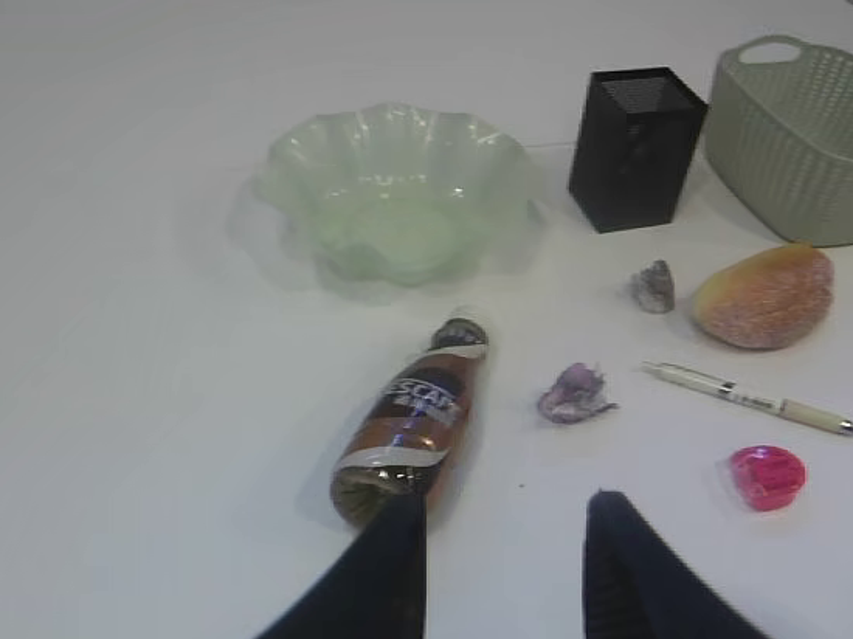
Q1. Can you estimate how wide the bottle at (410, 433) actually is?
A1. 5 centimeters.

